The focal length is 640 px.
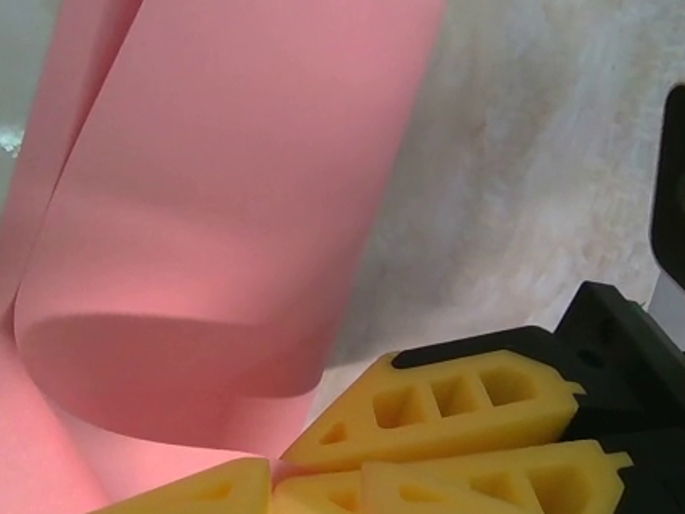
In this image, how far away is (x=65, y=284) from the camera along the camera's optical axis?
0.349ft

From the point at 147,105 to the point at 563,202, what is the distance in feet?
0.743

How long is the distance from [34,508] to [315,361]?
0.079m

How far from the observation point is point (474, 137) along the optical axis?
207 millimetres

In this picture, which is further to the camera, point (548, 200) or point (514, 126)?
point (548, 200)

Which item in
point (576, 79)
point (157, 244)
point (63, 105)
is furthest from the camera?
point (576, 79)

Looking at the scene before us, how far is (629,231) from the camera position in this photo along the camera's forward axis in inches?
15.86

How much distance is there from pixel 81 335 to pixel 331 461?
0.050 meters

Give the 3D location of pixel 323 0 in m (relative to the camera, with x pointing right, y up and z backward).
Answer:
(-0.004, 0.055, -0.135)

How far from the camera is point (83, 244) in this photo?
0.107m

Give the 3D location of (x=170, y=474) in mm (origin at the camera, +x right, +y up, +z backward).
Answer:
(-39, -49, -141)

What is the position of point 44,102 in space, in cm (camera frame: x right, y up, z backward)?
(-4.6, 2.4, -9.5)

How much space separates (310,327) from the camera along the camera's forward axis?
6.58 inches

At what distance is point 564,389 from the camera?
116 millimetres

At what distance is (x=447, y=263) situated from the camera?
0.219 meters

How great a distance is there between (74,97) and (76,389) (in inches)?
2.07

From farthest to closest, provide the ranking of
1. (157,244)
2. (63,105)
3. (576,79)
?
(576,79) > (157,244) > (63,105)

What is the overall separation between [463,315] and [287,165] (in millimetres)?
123

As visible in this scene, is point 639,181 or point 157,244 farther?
point 639,181

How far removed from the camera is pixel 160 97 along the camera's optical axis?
0.364 feet

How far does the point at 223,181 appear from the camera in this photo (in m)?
0.128

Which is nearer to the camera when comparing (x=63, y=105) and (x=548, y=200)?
(x=63, y=105)

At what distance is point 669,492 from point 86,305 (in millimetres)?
100
